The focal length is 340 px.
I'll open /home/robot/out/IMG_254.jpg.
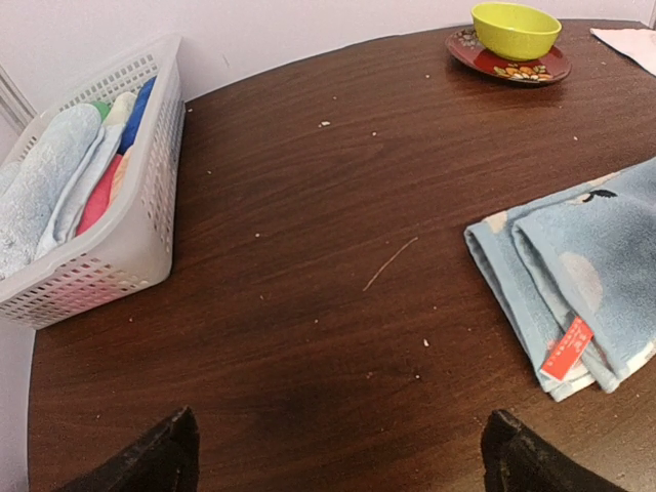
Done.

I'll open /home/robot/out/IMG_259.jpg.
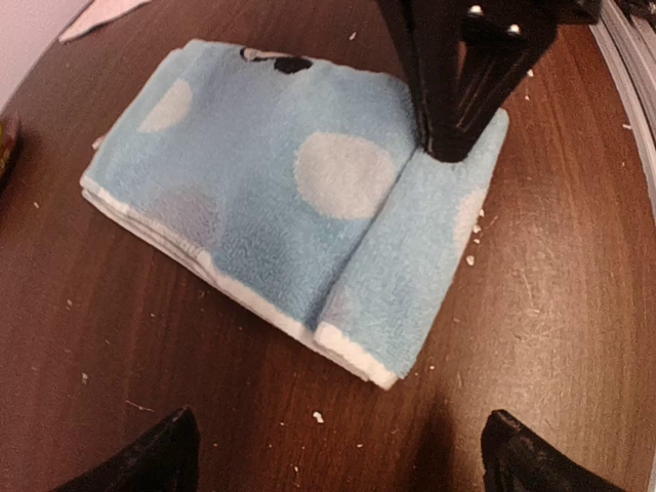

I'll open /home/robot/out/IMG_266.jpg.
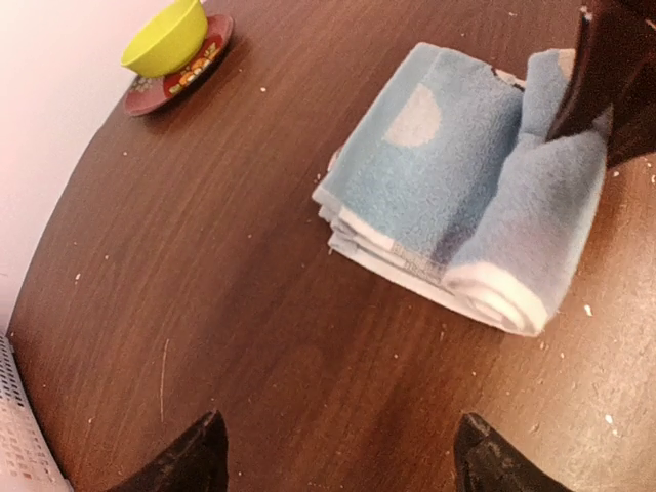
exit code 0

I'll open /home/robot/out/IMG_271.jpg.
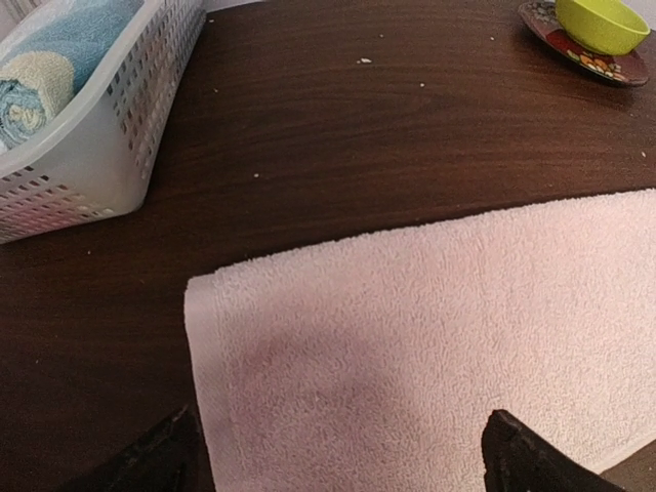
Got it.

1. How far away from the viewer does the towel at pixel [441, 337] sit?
Roughly 15.4 cm.
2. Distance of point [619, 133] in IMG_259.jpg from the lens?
It's about 14.6 cm away.
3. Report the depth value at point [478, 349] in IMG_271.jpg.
Roughly 15.2 cm.
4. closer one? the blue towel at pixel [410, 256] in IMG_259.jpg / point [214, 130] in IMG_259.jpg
It looks like the blue towel at pixel [410, 256] in IMG_259.jpg is nearer.
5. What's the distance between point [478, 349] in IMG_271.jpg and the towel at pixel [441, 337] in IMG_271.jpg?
About 2.0 cm.
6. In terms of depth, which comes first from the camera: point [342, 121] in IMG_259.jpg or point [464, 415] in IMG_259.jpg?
Looks like point [464, 415] in IMG_259.jpg.
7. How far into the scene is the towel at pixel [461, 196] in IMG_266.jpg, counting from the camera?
The towel at pixel [461, 196] in IMG_266.jpg sits about 15.1 cm away.
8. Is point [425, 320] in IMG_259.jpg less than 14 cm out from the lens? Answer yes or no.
yes
